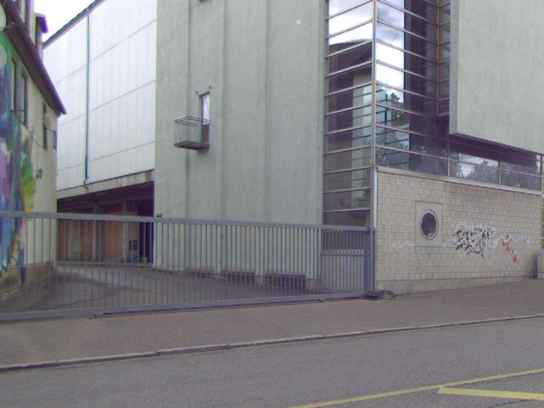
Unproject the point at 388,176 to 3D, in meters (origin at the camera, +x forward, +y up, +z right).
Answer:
(17.88, 0.83, 3.57)

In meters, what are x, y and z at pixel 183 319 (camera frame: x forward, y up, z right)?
(11.64, -2.11, -1.63)

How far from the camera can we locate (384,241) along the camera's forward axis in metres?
17.6

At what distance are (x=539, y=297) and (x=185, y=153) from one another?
16.6 meters

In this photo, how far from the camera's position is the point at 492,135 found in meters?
19.2

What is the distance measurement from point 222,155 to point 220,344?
15319mm

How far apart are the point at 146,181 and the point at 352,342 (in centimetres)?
2768

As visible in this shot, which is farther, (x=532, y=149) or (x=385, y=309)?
(x=532, y=149)

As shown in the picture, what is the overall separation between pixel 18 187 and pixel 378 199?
10.3 metres

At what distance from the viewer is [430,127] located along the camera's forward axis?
19.7 metres

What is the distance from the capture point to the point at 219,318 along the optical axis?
11603mm

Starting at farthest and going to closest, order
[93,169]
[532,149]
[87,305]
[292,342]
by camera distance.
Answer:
1. [93,169]
2. [532,149]
3. [87,305]
4. [292,342]

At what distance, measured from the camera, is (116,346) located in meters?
9.37

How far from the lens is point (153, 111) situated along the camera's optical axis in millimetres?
29302

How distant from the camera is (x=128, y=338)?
9.87 m

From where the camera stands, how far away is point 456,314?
40.0 ft

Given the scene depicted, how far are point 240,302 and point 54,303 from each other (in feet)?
13.4

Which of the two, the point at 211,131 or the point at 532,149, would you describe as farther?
the point at 211,131

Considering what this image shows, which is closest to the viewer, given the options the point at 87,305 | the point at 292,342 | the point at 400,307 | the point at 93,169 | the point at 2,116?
the point at 292,342

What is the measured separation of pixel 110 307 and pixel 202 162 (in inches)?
524

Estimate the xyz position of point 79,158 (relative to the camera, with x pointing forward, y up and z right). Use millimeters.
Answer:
(42267, 2822, -12341)

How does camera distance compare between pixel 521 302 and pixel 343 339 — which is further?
pixel 521 302

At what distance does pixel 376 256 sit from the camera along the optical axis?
17461 millimetres
